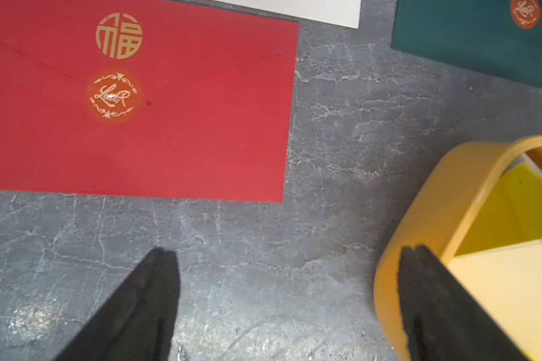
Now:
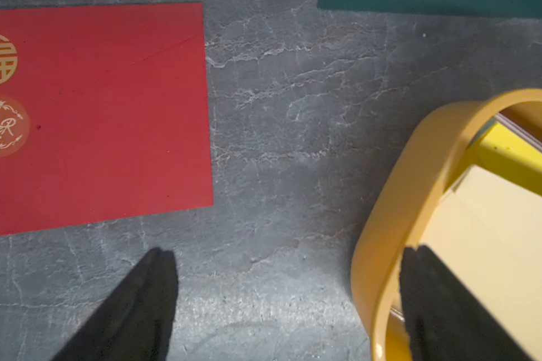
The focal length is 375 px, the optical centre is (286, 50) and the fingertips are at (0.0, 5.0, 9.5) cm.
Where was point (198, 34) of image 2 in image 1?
[291, 50]
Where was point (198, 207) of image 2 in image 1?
[268, 201]
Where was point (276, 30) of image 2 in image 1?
[354, 59]
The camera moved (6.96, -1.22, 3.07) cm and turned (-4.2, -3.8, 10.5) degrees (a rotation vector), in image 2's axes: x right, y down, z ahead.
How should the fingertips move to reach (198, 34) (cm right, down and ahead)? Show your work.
Same point in image 1: (291, 50)
Lens distortion: small
With the camera's turn undone = (291, 50) rotated by (4.2, 3.8, -10.5) degrees = (313, 19)
Shift in x = 313 - 198 = 115 px
Pixels from centre = 313 - 286 = 27 px
Depth = (focal length * move right - pixels from centre * move ahead) / shift = (375 * 6.96 - 27 * 3.07) / 115 = (2610 - 82.89) / 115 = 2527.11 / 115 = 22.0 cm
Right of the camera = (x - centre x) * depth / focal length = (198 - 286) * 22.0 / 375 = -5.2 cm
Down from the camera = (y - centre y) * depth / focal length = (34 - 50) * 22.0 / 375 = -0.9 cm
From the fingertips = (right, down, depth) - fingertips = (-5.2, -0.9, 22.0) - (0.0, 5.0, 9.5) = (-5.2, -5.9, 12.5) cm
Is that point where the fingertips would close? no
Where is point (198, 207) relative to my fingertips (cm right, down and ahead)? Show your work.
Same point in image 1: (268, 201)
Lens distortion: small
With the camera's turn undone = (268, 201) rotated by (4.2, 3.8, -10.5) degrees = (318, 169)
Shift in x = 318 - 198 = 120 px
Pixels from centre = 318 - 286 = 32 px
Depth = (focal length * move right - pixels from centre * move ahead) / shift = (375 * 6.96 - 32 * 3.07) / 120 = (2610 - 98.24) / 120 = 2511.76 / 120 = 20.9 cm
Right of the camera ≈ -4.9 cm
Down from the camera ≈ 8.2 cm
From the fingertips = (right, down, depth) - fingertips = (-4.9, 8.2, 20.9) - (0.0, 5.0, 9.5) = (-4.9, 3.2, 11.4) cm
Is that point where the fingertips would close? no
